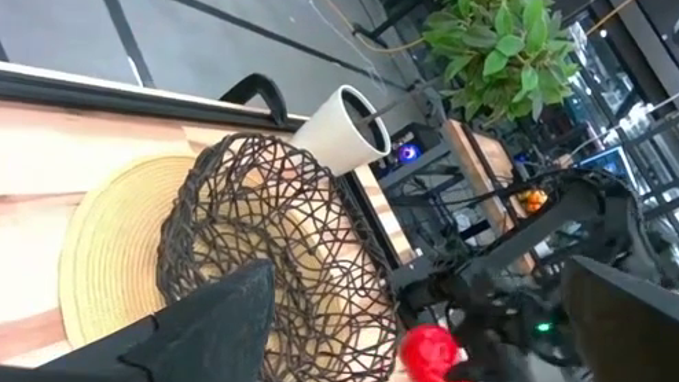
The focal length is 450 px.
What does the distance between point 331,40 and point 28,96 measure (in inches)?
154.90

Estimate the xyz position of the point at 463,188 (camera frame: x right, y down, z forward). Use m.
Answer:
(0.899, -0.015, 3.147)

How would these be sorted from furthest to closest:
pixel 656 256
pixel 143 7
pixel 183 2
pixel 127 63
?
pixel 183 2 > pixel 143 7 > pixel 127 63 > pixel 656 256

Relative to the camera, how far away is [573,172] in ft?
2.337

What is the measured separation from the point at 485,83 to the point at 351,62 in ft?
12.747

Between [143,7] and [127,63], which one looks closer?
[127,63]

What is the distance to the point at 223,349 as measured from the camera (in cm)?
8.1

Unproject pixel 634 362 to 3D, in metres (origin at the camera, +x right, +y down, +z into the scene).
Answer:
(0.053, 0.031, 0.074)

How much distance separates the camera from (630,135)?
420.1 centimetres

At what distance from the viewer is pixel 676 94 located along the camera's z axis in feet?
13.071

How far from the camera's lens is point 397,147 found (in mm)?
2840

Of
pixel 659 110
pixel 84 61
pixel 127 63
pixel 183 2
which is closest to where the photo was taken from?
pixel 84 61

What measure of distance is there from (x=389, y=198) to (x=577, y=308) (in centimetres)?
273.1

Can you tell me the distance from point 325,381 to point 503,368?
0.207 meters

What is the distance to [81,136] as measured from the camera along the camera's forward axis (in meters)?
0.474

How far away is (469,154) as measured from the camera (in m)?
2.034

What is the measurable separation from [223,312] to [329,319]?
1.734 ft

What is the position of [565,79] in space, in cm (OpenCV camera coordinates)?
(30.4, -15.1, 57.5)

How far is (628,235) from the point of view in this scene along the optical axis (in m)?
0.498

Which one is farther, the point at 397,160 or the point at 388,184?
the point at 397,160

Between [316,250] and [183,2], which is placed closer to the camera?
[316,250]

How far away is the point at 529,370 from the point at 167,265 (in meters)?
0.399

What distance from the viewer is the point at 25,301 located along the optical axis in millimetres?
360
